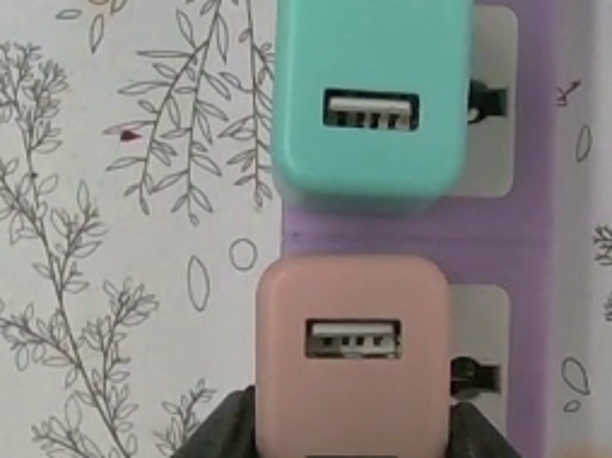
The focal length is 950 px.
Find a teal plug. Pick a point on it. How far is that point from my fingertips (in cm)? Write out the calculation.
Where the fingertips would meet: at (355, 419), depth ≈ 14.9 cm
Teal plug: at (374, 13), depth ≈ 12.0 cm
Forward = object depth - fingertip depth = 12.0 - 14.9 = -2.9 cm
Right of the fingertips ≈ 0.3 cm
Down from the fingertips ≈ -5.5 cm
Total distance = √(forward² + right² + down²) = √((-2.9)² + 0.3² + (-5.5)²) = 6.2 cm
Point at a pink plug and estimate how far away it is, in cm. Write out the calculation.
Pixel: (352, 331)
Edges: (256, 406), (449, 406)
Apparent span = 449 - 256 = 193 px
Real span ≈ 2.6 cm
Depth = focal length · real span / apparent span = 950 · 2.6 / 193 = 12.8 cm
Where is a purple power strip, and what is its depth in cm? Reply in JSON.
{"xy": [483, 239], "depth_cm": 16.9}
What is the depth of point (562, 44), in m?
0.198
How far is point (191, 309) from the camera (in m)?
0.199
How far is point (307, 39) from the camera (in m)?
0.119
